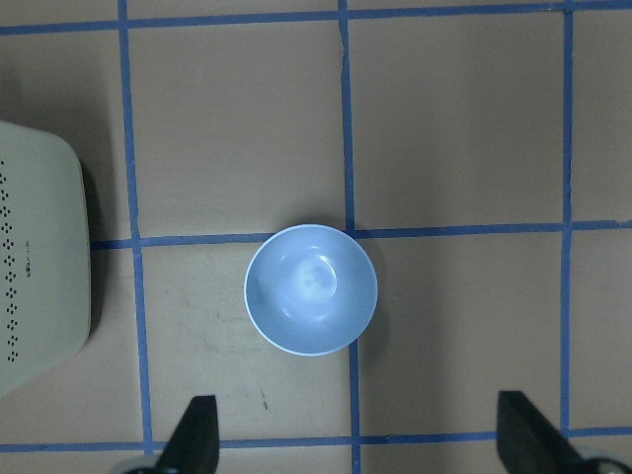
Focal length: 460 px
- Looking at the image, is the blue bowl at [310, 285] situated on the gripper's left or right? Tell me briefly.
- The answer is left.
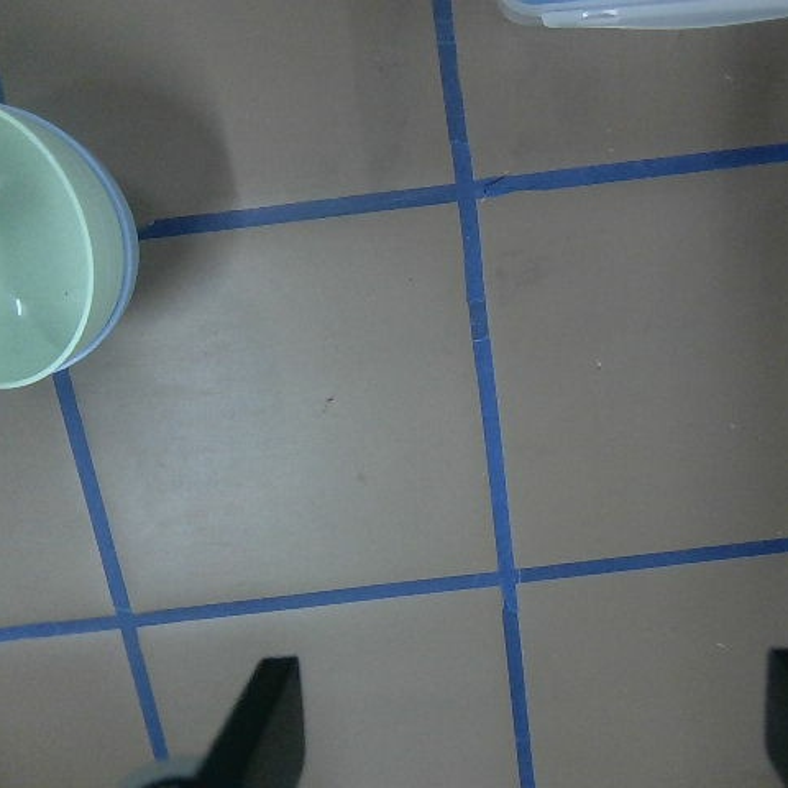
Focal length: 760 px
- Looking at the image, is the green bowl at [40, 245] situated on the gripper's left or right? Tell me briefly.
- The answer is left.
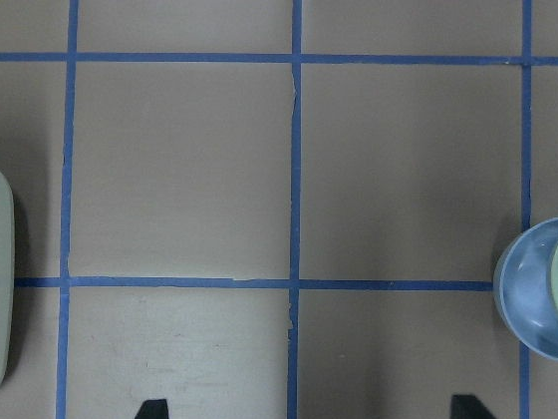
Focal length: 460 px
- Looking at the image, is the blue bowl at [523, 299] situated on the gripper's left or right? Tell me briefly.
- The answer is right.
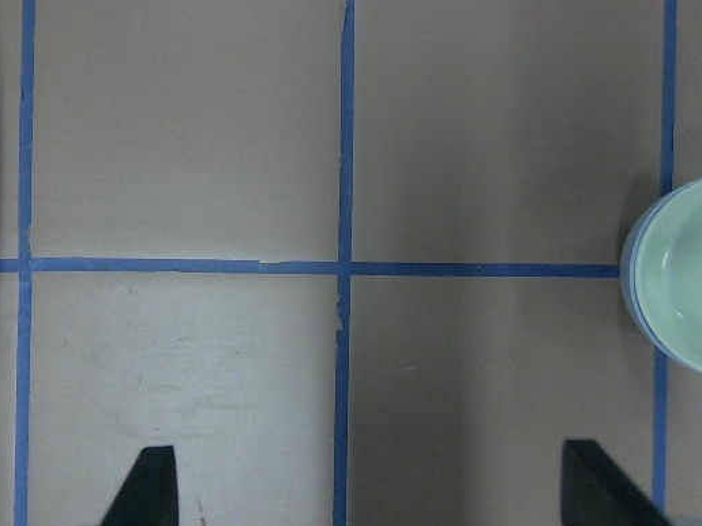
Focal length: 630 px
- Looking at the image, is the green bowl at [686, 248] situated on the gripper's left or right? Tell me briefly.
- The answer is right.
